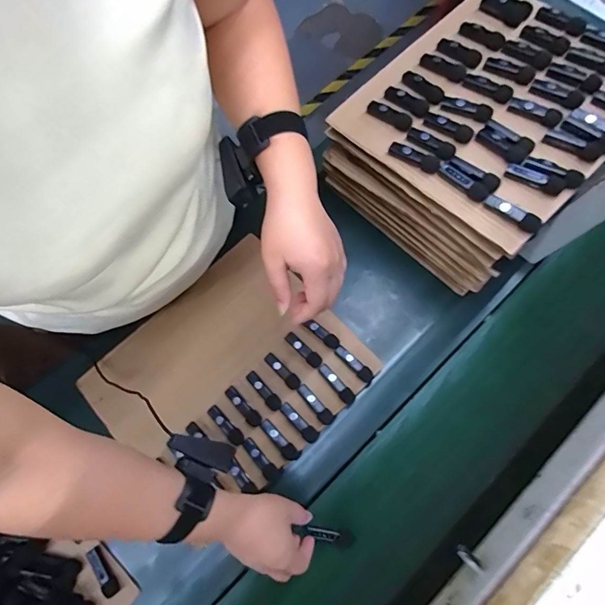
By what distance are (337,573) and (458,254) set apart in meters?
0.442

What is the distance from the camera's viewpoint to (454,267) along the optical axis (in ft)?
1.859

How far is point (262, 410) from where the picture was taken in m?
0.560

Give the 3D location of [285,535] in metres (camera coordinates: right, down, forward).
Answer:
(-0.019, 0.251, 0.433)

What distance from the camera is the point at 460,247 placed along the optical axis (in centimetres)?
51.9

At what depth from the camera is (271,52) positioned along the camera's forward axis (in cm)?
37.8

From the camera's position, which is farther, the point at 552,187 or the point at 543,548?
the point at 552,187

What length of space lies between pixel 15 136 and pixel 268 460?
18.28 inches

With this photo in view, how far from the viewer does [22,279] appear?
24.5 centimetres

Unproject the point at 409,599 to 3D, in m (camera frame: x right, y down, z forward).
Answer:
(0.131, 0.362, 0.493)

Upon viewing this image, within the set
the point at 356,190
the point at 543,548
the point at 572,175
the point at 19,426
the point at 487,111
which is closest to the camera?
the point at 543,548

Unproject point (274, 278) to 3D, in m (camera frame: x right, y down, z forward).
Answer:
(-0.027, -0.023, 0.386)

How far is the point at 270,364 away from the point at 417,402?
0.222 metres

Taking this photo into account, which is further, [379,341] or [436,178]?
[379,341]

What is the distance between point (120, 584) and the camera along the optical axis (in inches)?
20.96

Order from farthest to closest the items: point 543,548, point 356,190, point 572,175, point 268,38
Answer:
point 356,190 > point 572,175 > point 268,38 > point 543,548

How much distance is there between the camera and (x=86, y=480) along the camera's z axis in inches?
12.80

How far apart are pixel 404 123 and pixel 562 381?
456 millimetres

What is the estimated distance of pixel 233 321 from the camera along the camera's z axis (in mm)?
595

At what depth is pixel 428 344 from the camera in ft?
1.975

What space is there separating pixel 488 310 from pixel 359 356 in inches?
8.48

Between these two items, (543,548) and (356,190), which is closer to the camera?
(543,548)

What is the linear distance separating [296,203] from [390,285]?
0.323 metres
